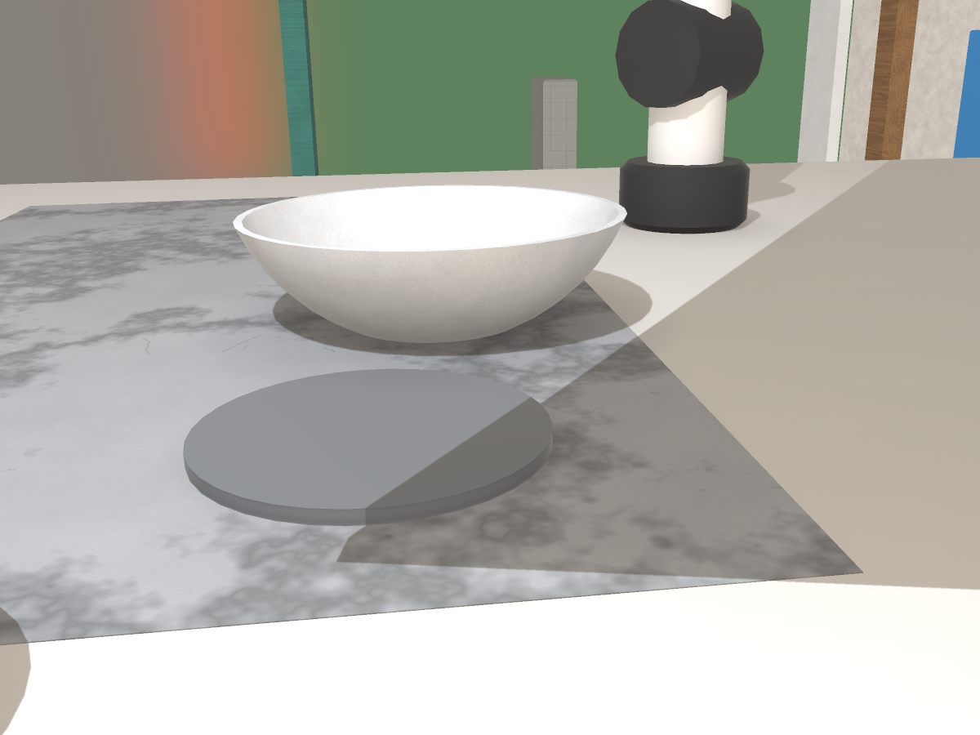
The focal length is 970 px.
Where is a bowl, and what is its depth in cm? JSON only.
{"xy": [431, 278], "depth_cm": 29.4}
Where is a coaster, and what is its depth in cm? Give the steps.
Pixel: (367, 447)
Opposite edges: (184, 458), (552, 436)
Size in pixels = √((552 − 184)² + (458 − 436)²) = 369 px
True size ≈ 9.0 cm
Distance = focal length × true size ÷ size in pixels = 970 × 9.0 ÷ 369 = 23.7 cm
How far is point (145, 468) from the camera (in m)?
0.238
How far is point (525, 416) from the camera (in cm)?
25.6
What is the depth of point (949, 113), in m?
4.601
